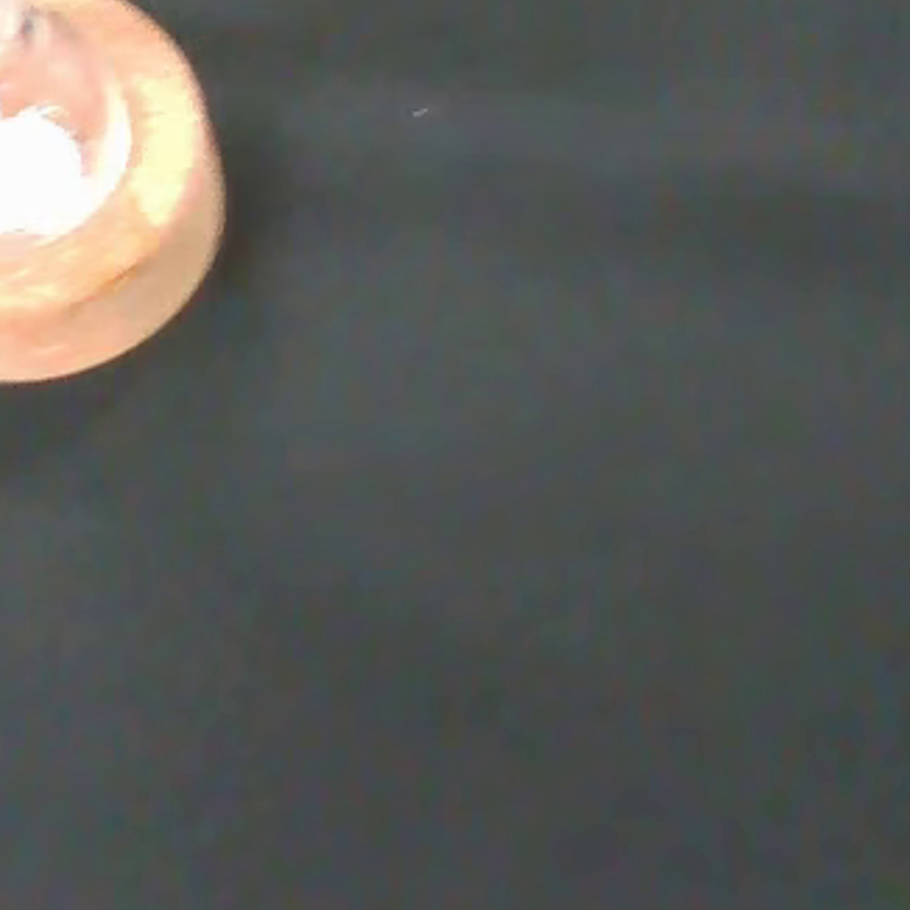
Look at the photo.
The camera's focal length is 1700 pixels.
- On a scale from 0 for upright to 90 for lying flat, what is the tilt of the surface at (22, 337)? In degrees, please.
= 3
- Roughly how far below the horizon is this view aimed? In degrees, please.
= 69
